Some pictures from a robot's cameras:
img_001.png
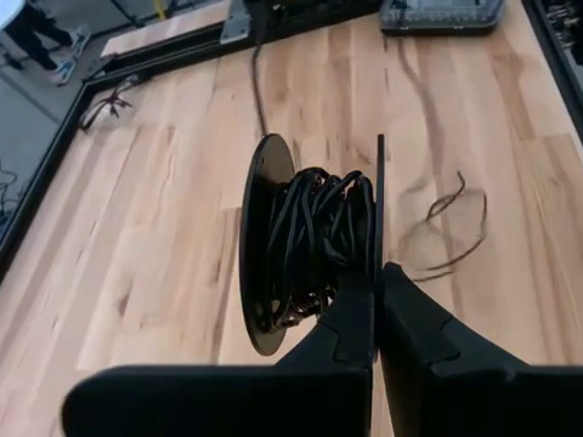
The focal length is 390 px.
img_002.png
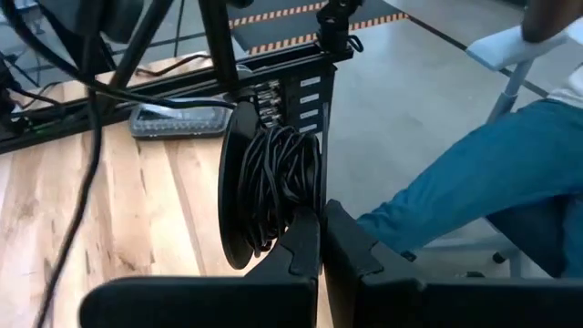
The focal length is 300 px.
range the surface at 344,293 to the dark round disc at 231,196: 61 mm
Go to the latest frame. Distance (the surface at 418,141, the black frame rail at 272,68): 1119 mm
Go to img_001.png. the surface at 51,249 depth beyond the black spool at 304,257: 450 mm
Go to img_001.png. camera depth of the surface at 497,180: 366 mm
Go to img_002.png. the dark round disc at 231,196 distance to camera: 119 mm
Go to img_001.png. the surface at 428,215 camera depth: 375 mm
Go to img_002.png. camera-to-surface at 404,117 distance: 1619 mm
